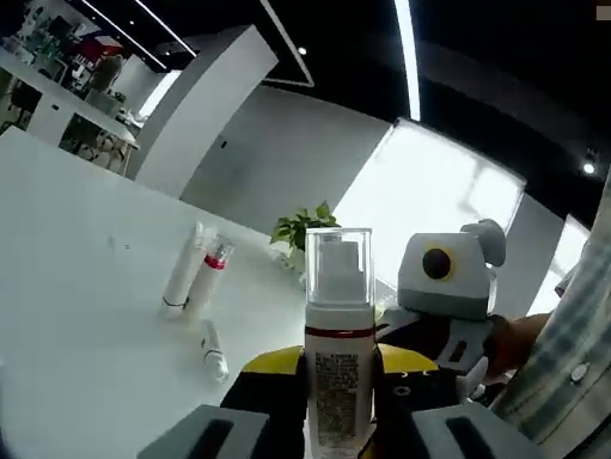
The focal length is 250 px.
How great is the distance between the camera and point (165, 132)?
2.210 meters

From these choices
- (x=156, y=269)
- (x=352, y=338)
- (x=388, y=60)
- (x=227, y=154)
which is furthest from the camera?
(x=227, y=154)

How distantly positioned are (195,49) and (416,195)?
4.668 m

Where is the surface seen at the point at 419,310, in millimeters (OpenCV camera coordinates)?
(85, 62, 171)

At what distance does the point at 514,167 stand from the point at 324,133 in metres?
2.410

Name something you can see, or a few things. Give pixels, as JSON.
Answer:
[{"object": "white counter", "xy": [74, 288]}]

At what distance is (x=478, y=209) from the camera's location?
2.213 m

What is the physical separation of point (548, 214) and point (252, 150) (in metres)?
3.792

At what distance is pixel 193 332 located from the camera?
15.03 inches

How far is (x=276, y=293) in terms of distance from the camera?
0.835 metres

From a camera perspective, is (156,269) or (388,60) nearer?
(156,269)

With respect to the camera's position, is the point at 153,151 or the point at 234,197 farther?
the point at 234,197

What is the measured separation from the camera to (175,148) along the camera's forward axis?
94.60 inches

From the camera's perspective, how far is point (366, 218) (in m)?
2.631

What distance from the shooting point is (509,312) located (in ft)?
5.949

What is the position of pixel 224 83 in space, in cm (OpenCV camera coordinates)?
(-94.9, -161.0, 237.1)

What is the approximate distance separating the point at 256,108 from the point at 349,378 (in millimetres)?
3932

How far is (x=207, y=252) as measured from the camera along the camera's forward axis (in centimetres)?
39.6
